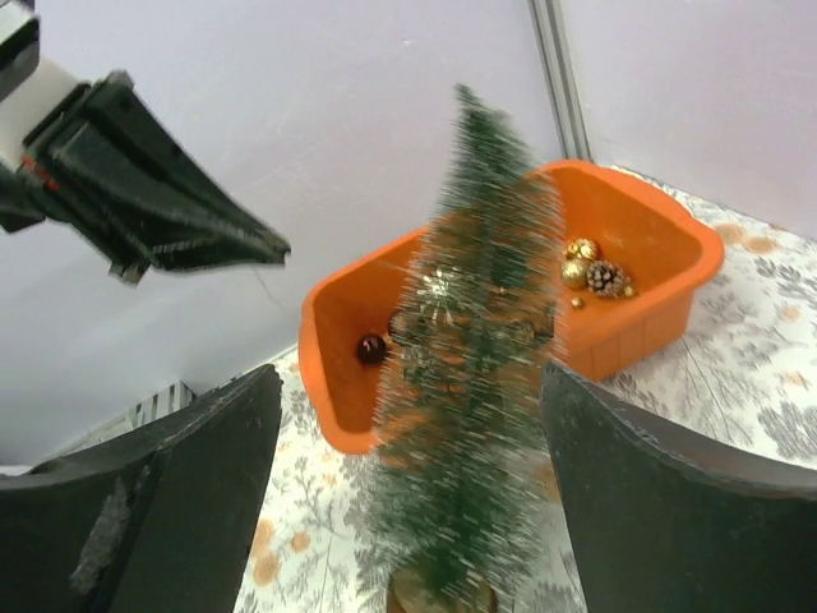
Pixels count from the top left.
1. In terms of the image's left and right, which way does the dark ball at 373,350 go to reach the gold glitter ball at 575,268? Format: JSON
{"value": "right"}
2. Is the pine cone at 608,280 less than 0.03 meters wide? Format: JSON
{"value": false}
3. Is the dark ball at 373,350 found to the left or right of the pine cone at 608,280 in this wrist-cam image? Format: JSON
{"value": "left"}
